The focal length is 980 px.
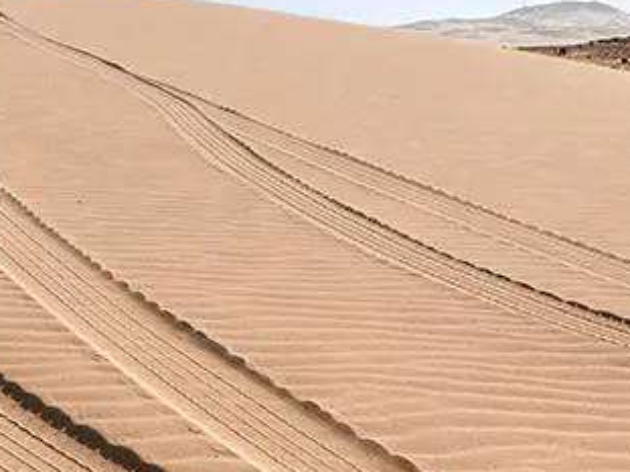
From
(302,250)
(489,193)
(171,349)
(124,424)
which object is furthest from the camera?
(489,193)

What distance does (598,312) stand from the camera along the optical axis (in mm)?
5735

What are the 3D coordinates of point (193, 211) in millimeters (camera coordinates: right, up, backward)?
(-896, 184, -7350)

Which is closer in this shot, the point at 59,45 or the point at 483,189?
the point at 483,189

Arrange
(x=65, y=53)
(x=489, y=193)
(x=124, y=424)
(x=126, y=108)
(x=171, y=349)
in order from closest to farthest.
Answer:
(x=124, y=424) < (x=171, y=349) < (x=489, y=193) < (x=126, y=108) < (x=65, y=53)

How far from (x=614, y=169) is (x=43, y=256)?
5946 mm

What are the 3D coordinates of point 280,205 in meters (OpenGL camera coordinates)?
(-0.26, 0.24, -7.71)

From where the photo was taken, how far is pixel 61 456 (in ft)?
12.8

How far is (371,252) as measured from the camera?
22.0 feet

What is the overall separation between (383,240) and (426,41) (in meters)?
16.0

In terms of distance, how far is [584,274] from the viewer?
21.0 feet

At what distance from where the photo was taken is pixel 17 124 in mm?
9832

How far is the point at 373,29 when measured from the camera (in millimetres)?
25071

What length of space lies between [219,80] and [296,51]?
415 cm

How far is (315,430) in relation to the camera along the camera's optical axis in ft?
13.9

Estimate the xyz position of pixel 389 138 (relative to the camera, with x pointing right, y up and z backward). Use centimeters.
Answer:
(81, 105, -1049)

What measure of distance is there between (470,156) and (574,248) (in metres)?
3.00

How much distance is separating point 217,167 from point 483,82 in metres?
8.00

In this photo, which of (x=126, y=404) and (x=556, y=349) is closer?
(x=126, y=404)

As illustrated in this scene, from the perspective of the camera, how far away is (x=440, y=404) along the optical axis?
4537mm

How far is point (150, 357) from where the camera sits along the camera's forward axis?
4.80 meters

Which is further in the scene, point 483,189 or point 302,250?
point 483,189

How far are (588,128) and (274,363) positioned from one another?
824cm
